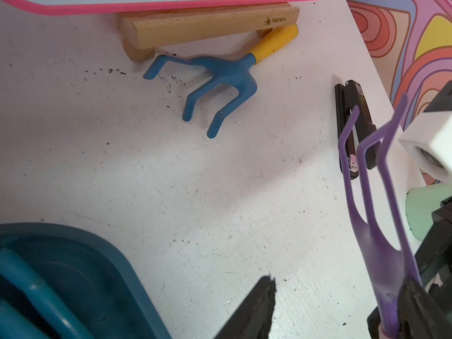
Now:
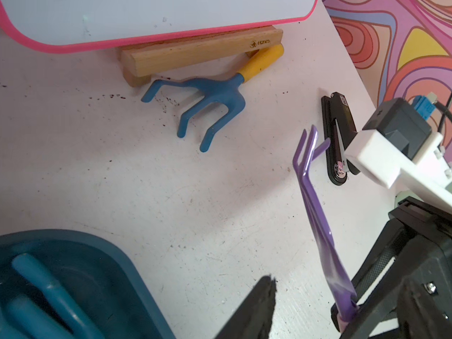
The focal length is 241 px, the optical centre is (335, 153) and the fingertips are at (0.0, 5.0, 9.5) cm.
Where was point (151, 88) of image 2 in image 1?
[154, 64]
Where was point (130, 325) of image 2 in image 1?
[126, 327]
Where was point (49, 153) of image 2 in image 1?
[38, 132]
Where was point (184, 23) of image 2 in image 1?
out of view
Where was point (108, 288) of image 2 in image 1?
[103, 285]
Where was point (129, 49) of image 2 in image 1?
[130, 16]
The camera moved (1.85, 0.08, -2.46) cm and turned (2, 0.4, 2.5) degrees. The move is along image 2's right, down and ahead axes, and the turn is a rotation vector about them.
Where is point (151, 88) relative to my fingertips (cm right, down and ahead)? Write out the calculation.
In image 1: (154, 64)
Lens distortion: small
Corrected for the turn = (154, 64) rotated by (-2, -0.4, -2.5) degrees = (150, 81)
Disparity in y = 81 - 88 = -7 px, too small to triangulate
Depth ≈ 23.6 cm
Right of the camera ≈ -18.1 cm
Down from the camera ≈ -6.1 cm
Offset = (right, down, depth) - fingertips = (-18.1, -6.1, 23.6) - (0.0, 5.0, 9.5) = (-18.1, -11.1, 14.1) cm
Between the fingers? no
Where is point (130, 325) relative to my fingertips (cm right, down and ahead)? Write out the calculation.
In image 1: (126, 327)
Lens distortion: small
Corrected for the turn = (126, 327) rotated by (-2, -0.4, -2.5) degrees = (126, 351)
Disparity in y = 351 - 325 = 26 px
Pixels from centre = 351 - 153 = 198 px
Depth = (focal length * move down - pixels from centre * move ahead) / disparity = (241 * 0.08 - 198 * (-2.46)) / 26 = (19.28 - (-487.08)) / 26 = 506.36 / 26 = 19.5 cm
Right of the camera ≈ -16.7 cm
Down from the camera ≈ 13.1 cm
Offset = (right, down, depth) - fingertips = (-16.7, 13.1, 19.5) - (0.0, 5.0, 9.5) = (-16.7, 8.1, 10.0) cm
Between the fingers? no
